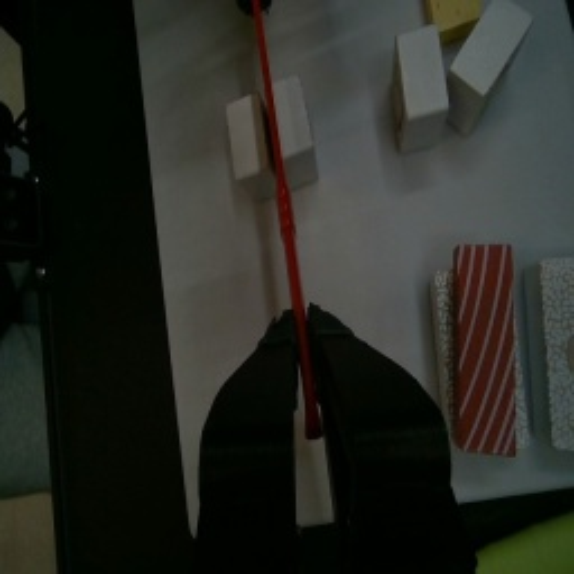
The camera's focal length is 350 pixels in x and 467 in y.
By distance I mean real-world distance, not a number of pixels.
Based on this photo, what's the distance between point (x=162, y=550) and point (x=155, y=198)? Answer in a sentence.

I get 0.179 m.

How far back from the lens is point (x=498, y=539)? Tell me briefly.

0.181 m.

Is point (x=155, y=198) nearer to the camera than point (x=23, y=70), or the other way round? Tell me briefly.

Looks like point (x=155, y=198).

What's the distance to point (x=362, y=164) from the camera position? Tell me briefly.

Maybe 0.220 m.

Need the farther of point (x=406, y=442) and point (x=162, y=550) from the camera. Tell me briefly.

Point (x=162, y=550), by depth.

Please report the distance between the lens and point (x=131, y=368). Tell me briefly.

Maybe 0.245 m.

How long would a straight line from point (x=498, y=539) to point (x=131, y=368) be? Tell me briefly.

~0.235 m

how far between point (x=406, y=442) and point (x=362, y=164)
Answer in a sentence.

It's about 0.171 m.

